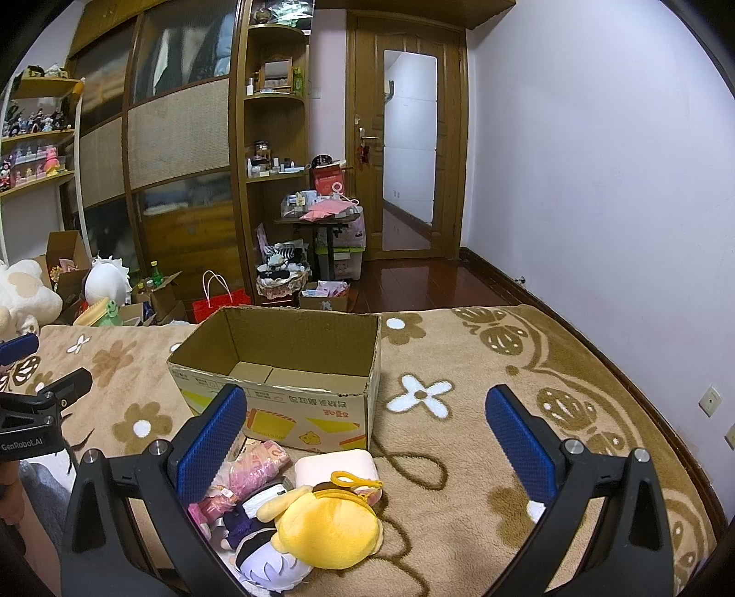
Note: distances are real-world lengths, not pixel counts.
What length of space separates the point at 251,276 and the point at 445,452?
4.466 ft

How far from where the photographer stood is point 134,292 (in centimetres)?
99.4

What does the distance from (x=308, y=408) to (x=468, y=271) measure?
6.594 ft

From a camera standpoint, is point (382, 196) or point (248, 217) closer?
point (248, 217)

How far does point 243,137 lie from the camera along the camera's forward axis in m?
1.089

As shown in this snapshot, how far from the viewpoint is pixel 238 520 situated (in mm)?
194

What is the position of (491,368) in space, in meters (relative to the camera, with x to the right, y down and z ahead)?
(0.195, 0.100, 0.406)

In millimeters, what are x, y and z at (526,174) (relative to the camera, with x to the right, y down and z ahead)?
(940, -766, 1350)

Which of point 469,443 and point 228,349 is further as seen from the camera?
point 228,349

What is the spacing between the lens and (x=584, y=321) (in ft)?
3.508

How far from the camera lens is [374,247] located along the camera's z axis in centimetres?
210.2

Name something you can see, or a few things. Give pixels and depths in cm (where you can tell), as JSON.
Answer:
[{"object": "pale pink cushion", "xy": [336, 464], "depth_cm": 24.0}, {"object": "empty open cardboard box", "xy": [280, 354], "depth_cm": 41.3}, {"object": "yellow plush", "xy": [329, 526], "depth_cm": 16.9}, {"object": "purple-haired doll", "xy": [267, 558]}, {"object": "pink packet", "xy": [260, 466], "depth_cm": 25.4}]

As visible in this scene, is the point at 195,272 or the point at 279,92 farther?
the point at 195,272

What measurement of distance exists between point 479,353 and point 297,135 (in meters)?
1.487

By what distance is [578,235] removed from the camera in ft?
3.462

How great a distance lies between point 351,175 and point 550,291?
4.806ft

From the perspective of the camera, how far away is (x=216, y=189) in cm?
126.3

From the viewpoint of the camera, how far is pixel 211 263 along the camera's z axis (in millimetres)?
1418
